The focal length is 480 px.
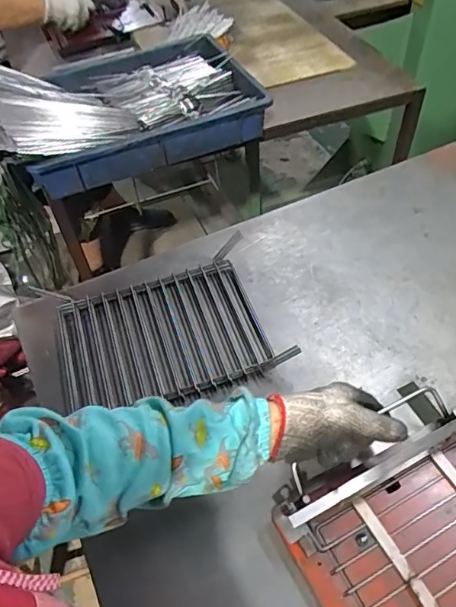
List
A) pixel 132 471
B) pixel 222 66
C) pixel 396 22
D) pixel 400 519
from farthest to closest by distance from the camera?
pixel 396 22, pixel 222 66, pixel 400 519, pixel 132 471

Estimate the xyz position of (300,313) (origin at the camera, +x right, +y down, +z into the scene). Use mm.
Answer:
(98, 14, 650)

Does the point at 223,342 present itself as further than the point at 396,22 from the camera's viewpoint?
No

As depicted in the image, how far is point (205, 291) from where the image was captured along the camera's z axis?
701 mm

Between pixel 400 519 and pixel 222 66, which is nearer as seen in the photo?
pixel 400 519

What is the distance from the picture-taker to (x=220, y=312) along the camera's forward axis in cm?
68.7

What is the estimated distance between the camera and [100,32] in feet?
4.00

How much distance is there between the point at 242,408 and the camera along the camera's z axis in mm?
429

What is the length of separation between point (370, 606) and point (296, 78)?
105.0cm

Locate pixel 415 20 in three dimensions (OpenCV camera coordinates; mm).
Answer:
(565, -848, 1496)

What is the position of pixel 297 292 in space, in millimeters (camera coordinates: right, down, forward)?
(98, -15, 673)

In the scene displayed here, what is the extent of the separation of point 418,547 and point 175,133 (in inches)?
28.49

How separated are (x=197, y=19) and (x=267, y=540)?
1.09 m

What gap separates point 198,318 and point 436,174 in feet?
1.62

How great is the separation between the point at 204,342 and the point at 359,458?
0.27 metres

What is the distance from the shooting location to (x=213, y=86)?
0.96 m

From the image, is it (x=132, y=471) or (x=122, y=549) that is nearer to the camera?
(x=132, y=471)

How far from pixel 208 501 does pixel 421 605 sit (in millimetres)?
218

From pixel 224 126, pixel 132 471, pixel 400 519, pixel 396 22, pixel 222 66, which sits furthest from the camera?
pixel 396 22

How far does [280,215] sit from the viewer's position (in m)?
0.78

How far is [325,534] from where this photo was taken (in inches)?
17.61

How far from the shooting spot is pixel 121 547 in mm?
468

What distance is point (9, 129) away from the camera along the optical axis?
0.80m
